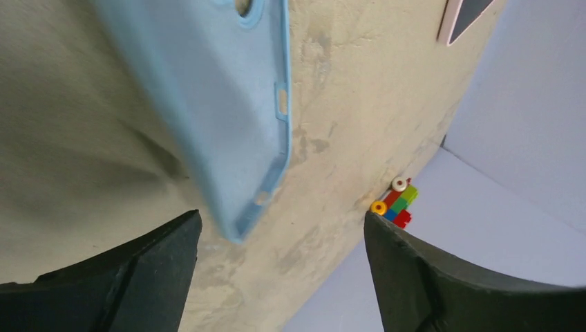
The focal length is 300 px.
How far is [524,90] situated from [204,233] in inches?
23.72

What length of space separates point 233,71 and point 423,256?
109mm

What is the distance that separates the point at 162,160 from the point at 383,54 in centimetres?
19.1

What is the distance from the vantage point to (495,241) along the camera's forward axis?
71.1 cm

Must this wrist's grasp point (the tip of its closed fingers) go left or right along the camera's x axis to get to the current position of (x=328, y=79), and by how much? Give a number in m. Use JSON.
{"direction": "right", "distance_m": 0.029}

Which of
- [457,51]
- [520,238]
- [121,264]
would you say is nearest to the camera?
[121,264]

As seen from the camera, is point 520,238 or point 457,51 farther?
point 520,238

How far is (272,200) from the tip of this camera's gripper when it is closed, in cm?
10.7

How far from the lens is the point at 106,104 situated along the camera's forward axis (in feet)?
0.36

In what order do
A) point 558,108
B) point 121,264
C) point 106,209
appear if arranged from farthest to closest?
point 558,108
point 106,209
point 121,264

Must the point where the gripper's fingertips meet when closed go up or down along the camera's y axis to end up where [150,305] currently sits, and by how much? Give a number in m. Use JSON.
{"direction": "down", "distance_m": 0.021}

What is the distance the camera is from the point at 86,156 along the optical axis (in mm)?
115

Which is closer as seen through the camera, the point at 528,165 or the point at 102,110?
the point at 102,110

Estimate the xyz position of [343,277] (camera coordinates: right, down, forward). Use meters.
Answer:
(0.112, 0.269, 0.730)

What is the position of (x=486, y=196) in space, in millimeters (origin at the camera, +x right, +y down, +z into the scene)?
(488, 73, 759)

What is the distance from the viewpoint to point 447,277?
0.07 metres

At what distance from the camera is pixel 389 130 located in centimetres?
37.5

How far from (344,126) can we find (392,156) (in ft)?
0.73

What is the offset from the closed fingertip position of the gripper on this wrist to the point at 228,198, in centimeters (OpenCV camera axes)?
(-3.6, -0.6, 4.0)

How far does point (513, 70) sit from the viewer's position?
20.41 inches

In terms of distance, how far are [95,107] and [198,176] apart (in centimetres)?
6.5

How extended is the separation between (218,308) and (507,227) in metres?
0.72

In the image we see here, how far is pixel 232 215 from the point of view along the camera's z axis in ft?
0.66

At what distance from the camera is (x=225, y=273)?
10.76 inches

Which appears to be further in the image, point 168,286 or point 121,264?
point 168,286

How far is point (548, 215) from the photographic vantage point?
71.4 cm

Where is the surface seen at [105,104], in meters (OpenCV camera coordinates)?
(-0.071, -0.024, 0.109)
